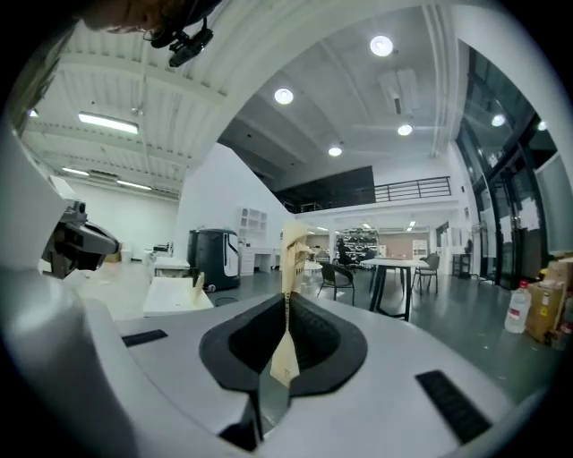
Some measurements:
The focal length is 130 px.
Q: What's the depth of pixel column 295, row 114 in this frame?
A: 4.76 m.
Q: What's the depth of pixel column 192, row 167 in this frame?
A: 2.27 m.
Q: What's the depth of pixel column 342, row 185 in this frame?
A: 7.96 m.
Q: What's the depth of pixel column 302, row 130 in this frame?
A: 5.62 m.
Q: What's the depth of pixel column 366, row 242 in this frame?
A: 5.49 m.
